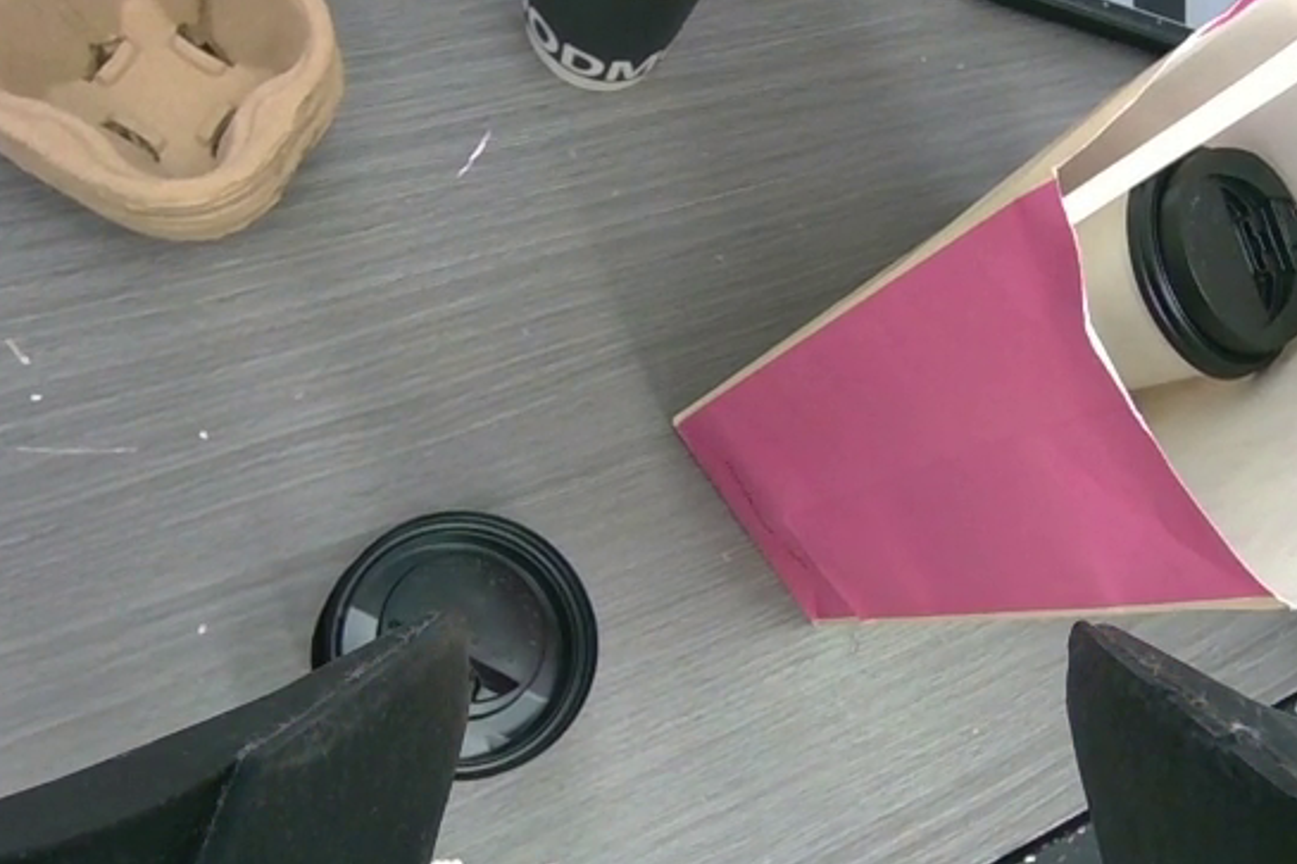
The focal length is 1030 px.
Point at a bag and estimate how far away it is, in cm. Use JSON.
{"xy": [934, 453], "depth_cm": 29.2}
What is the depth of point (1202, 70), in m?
0.33
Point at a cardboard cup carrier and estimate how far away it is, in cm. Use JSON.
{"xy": [134, 60], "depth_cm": 36.7}
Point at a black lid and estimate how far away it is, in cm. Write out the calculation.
Location: (465, 565)
Edges: (365, 553), (575, 714)
Size in pixels = √((575 - 365)² + (714 - 553)²) = 265 px
Physical size ≈ 9.2 cm
Distance = focal length · physical size / size in pixels = 1030 · 9.2 / 265 = 35.8 cm
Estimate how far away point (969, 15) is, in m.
0.54
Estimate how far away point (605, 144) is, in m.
0.46
